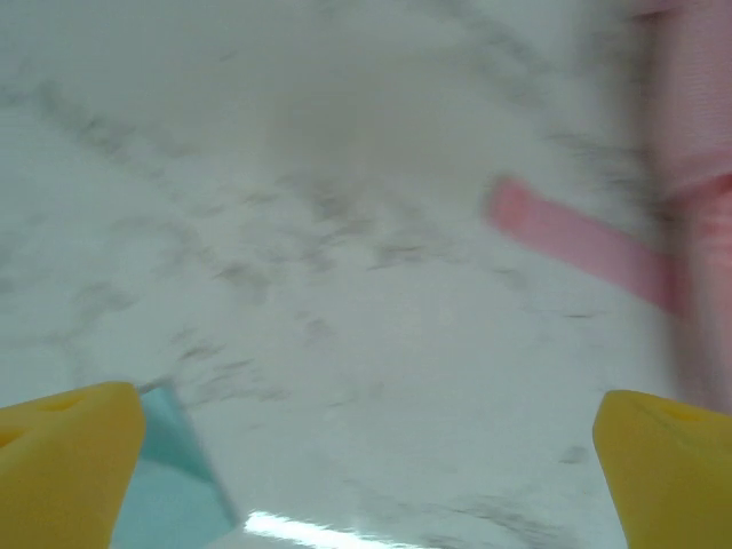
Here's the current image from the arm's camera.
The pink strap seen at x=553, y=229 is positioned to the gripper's right.
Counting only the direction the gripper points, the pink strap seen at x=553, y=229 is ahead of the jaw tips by 0.143 m.
